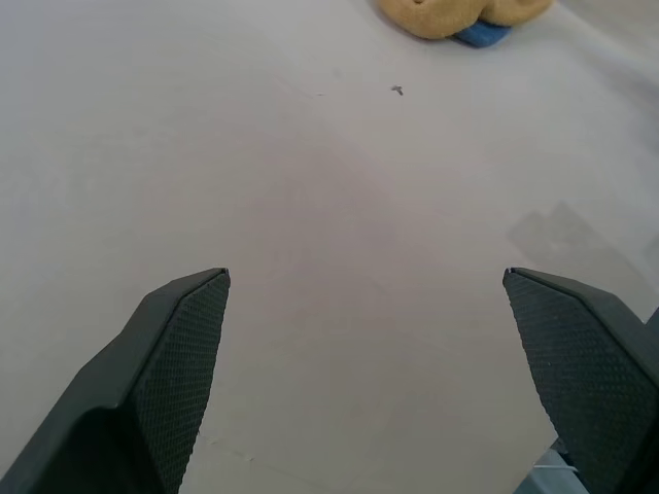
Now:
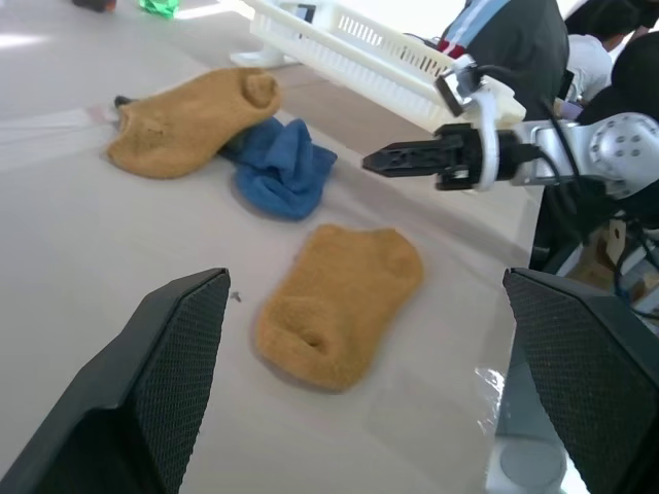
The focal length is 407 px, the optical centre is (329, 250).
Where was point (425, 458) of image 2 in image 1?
hidden
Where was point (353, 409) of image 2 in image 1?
[492, 220]
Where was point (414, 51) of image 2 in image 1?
out of view
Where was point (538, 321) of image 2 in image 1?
on the gripper
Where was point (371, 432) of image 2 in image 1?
[506, 245]
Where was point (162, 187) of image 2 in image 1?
out of view
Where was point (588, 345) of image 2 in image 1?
on the gripper
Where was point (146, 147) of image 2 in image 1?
out of view
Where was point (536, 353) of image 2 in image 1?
on the gripper
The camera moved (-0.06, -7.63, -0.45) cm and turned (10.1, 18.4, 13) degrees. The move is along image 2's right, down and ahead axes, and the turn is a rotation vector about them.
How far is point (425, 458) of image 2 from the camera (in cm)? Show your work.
Same point in image 1: hidden, so can't triangulate
Depth: about 21.7 cm
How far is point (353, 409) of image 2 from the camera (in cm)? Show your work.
Same point in image 1: (492, 220)
Lens distortion: small
Without the rotation = (492, 220) rotated by (-10.1, -18.4, -13) degrees = (352, 272)
Parallax in y = 272 - 409 = -137 px
Pixels from centre = 272 - 250 = 22 px
Depth = (focal length * move down - pixels from centre * move ahead) / parallax = (407 * (-7.63) - 22 * (-0.45)) / (-137) = (-3105.41 - (-9.9)) / (-137) = -3095.51 / (-137) = 22.6 cm
